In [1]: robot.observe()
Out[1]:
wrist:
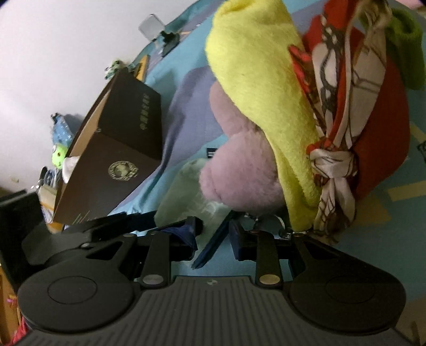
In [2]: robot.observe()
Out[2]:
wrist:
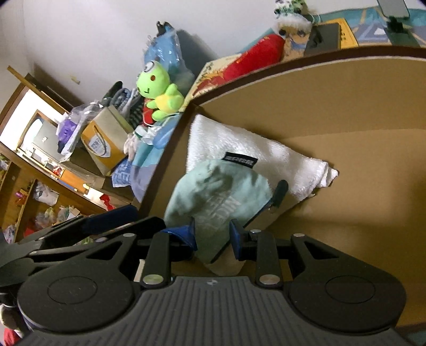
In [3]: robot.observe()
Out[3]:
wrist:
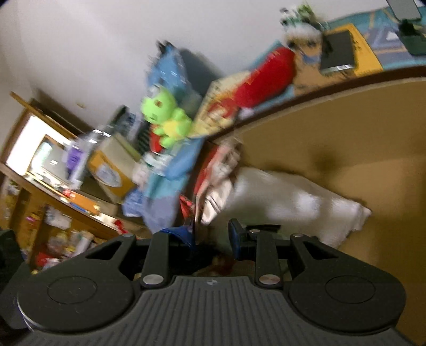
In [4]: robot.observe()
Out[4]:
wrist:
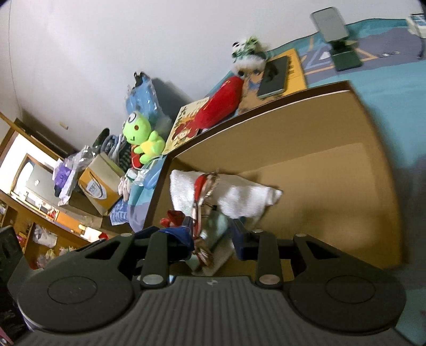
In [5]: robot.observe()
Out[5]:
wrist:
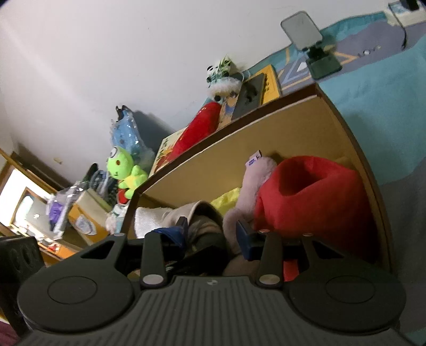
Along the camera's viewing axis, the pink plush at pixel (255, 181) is 7.6 inches out.
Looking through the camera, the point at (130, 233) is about 11.1 inches away.
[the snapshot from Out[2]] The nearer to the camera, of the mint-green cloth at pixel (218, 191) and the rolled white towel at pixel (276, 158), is the mint-green cloth.
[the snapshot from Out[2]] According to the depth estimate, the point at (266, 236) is 3.8 inches from the camera.
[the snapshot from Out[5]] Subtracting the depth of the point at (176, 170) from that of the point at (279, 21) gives 2.9 inches.
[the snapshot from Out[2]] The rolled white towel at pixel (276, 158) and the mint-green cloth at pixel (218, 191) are 2.8 inches apart.
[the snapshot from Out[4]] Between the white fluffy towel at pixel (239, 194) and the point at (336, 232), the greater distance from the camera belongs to the white fluffy towel at pixel (239, 194).
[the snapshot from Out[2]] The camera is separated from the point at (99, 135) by 23.3 inches.
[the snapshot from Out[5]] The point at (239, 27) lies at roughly 15.5 inches from the camera.
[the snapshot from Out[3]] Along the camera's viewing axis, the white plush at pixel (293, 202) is 6.5 inches out.
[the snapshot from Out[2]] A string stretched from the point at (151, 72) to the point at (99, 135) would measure 11.6 inches.
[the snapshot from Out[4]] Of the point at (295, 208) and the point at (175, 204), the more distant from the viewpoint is the point at (175, 204).
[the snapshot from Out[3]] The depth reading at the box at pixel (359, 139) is 6.1 inches.
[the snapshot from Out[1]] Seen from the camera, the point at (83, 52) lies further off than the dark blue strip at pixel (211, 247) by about 14.0 inches.
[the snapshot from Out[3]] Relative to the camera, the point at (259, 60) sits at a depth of 19.2 inches.
